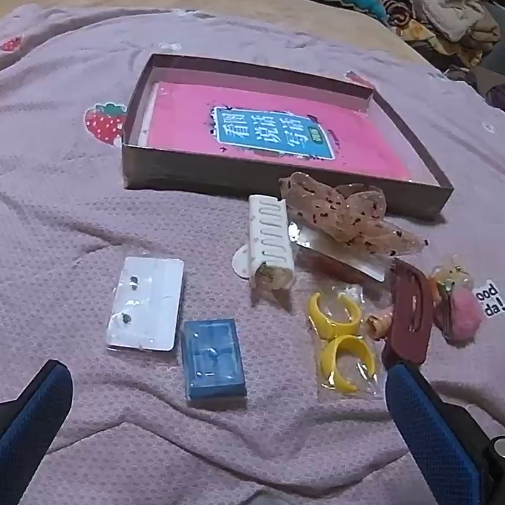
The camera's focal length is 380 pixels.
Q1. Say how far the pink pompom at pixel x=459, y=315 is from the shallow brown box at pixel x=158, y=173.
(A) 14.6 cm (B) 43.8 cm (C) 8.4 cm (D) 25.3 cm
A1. (D) 25.3 cm

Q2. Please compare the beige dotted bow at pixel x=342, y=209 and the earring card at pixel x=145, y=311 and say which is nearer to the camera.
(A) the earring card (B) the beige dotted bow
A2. (A) the earring card

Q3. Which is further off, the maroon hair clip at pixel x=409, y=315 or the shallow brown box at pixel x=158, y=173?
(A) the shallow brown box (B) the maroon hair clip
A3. (A) the shallow brown box

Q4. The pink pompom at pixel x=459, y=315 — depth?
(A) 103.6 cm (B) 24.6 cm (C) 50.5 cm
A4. (B) 24.6 cm

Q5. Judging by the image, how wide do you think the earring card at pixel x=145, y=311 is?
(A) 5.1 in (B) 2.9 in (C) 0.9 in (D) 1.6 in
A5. (D) 1.6 in

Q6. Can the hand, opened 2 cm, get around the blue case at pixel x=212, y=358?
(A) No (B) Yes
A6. (A) No

